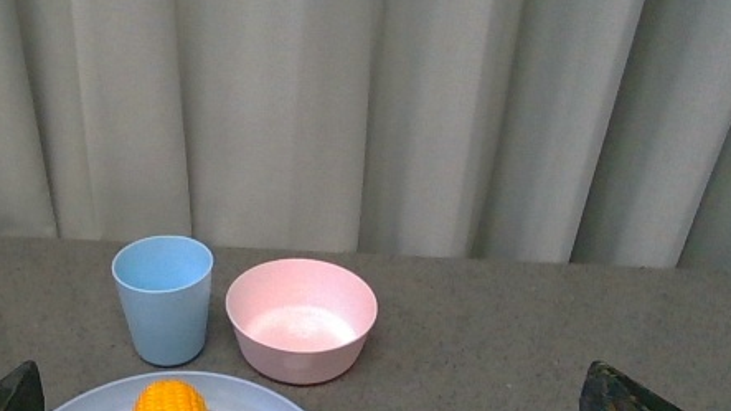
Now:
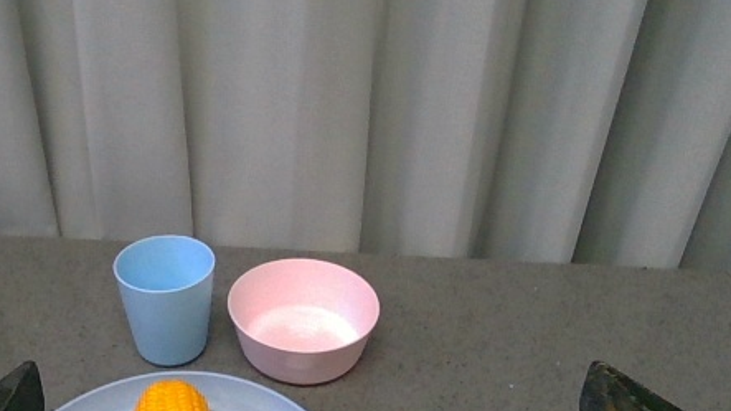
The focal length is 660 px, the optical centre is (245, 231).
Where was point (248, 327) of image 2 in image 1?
[246, 327]
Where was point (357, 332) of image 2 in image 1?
[355, 332]
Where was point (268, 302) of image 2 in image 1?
[266, 303]
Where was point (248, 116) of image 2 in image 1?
[246, 116]
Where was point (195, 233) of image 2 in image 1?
[193, 233]
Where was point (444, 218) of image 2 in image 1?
[442, 218]
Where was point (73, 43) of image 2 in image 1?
[71, 44]
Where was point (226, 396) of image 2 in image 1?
[224, 396]
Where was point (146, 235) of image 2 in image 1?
[144, 235]
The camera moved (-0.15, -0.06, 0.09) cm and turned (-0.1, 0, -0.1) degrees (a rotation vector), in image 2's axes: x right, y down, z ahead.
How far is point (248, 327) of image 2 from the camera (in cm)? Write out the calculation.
Match in image 1: (246, 327)
Lens distortion: small
With the camera's turn undone = (246, 327) rotated by (0.1, 0, 0.1) degrees = (246, 326)
Parallax in x = 246 - 248 = -2 px, too small to triangulate
Estimated depth ≈ 55.1 cm
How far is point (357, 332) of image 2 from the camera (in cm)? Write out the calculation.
Match in image 1: (355, 332)
Lens distortion: small
With the camera's turn undone = (355, 332) rotated by (0.1, 0, 0.1) degrees = (355, 331)
Parallax in x = 355 - 357 = -2 px, too small to triangulate
Estimated depth ≈ 53.9 cm
